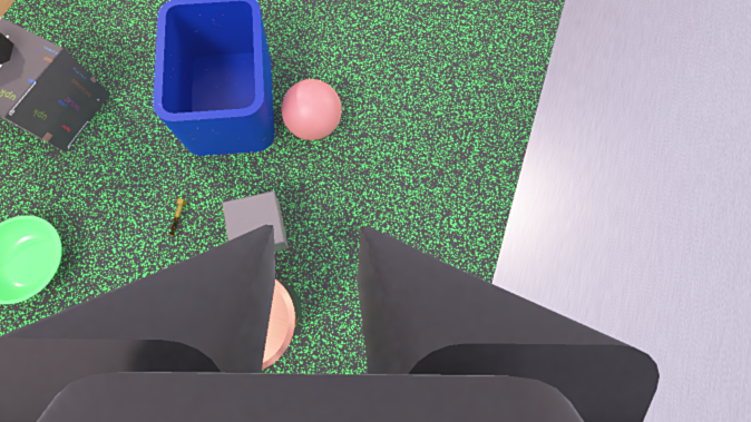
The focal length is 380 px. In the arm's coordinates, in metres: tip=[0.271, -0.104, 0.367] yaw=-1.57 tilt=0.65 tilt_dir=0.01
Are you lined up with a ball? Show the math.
Ball: pixel (311, 109)
Going straight down, the gripper lands at: (318, 285)
Error right in the picture ≈ -0.009 m
Error up in the picture ≈ 0.166 m
Picture right, in the arm's axes = (cos(yaw), sin(yaw)) = (cos(-1.57), sin(-1.57)) = (0.001, -1.000)
Picture up, in the arm's axes = (-sin(yaw), cos(yaw)) = (1.000, 0.001)
Move = error right · picture right + error up · picture up = -0.009 · (0.001, -1.000) + 0.166 · (1.000, 0.001) = (0.166, 0.009) m
Goal = tip + move = (0.271, -0.104) + (0.166, 0.009) = (0.437, -0.095) m
Distance to move = √(0.166² + 0.009²) = 0.166 m
Lined up (within 0.02 m)? 0.166 ≥ 0.02, so no
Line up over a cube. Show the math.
Cube: pixel (255, 216)
Going straight down, the gripper lands at: (318, 285)
Error right in the picture ≈ -0.059 m
Error up in the picture ≈ 0.060 m
Picture right, in the arm's axes = (cos(yaw), sin(yaw)) = (cos(-1.57), sin(-1.57)) = (0.001, -1.000)
Picture up, in the arm's axes = (-sin(yaw), cos(yaw)) = (1.000, 0.001)
Move = error right · picture right + error up · picture up = -0.059 · (0.001, -1.000) + 0.060 · (1.000, 0.001) = (0.060, 0.059) m
Goal = tip + move = (0.271, -0.104) + (0.060, 0.059) = (0.331, -0.045) m
Distance to move = √(0.060² + 0.059²) = 0.084 m
Already lined up (within 0.02 m)? 0.084 ≥ 0.02, so no
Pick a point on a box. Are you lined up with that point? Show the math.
Box: pixel (29, 86)
Going straight down, the gripper lands at: (318, 285)
Error right in the picture ≈ -0.269 m
Error up in the picture ≈ 0.170 m
Picture right, in the arm's axes = (cos(yaw), sin(yaw)) = (cos(-1.57), sin(-1.57)) = (0.001, -1.000)
Picture up, in the arm's axes = (-sin(yaw), cos(yaw)) = (1.000, 0.001)
Move = error right · picture right + error up · picture up = -0.269 · (0.001, -1.000) + 0.170 · (1.000, 0.001) = (0.170, 0.269) m
Goal = tip + move = (0.271, -0.104) + (0.170, 0.269) = (0.441, 0.165) m
Distance to move = √(0.170² + 0.269²) = 0.318 m
Lined up (within 0.02 m)? 0.318 ≥ 0.02, so no
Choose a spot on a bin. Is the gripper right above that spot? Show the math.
Bin: pixel (214, 75)
Going straight down, the gripper lands at: (318, 285)
Error right in the picture ≈ -0.127 m
Error up in the picture ≈ 0.239 m
Picture right, in the arm's axes = (cos(yaw), sin(yaw)) = (cos(-1.57), sin(-1.57)) = (0.001, -1.000)
Picture up, in the arm's axes = (-sin(yaw), cos(yaw)) = (1.000, 0.001)
Move = error right · picture right + error up · picture up = -0.127 · (0.001, -1.000) + 0.239 · (1.000, 0.001) = (0.239, 0.127) m
Goal = tip + move = (0.271, -0.104) + (0.239, 0.127) = (0.510, 0.023) m
Distance to move = √(0.239² + 0.127²) = 0.271 m
Lined up (within 0.02 m)? 0.271 ≥ 0.02, so no
